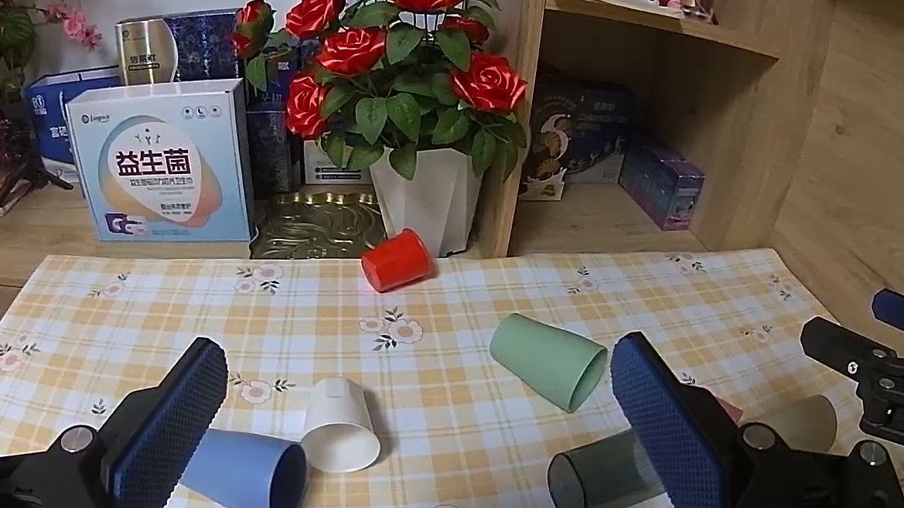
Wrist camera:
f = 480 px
Query: To push the blue cup near x=250, y=474 toward the red cup near x=400, y=261, which side of the blue cup near x=250, y=474 does my hand go on, left or right, from the camera's view?
Result: left
Query: Were the wrist camera rolled upside down about its lens axis, would the green cup near x=559, y=363 show up to the right or left of the blue cup near x=250, y=474?
Result: left
Query: If the image is covered over from the bottom upward, is the white cup near x=340, y=443 hidden before the red cup near x=400, y=261?
Result: yes
Query: The pale blue box near x=159, y=153 should sit in the middle of the final image. Adding canvas is not allowed, only trimming: which side, right or left?
Result: right
Query: If you pan a magnifier upward starting at the photo's bottom edge, which of the green cup near x=559, y=363 or the white cup near x=340, y=443 does it pass over first?
Result: the white cup
Query: If someone pokes the left side of the red cup near x=400, y=261 from the camera's perspective, does it slide farther or closer with respect to the green cup near x=559, y=363?
Result: closer
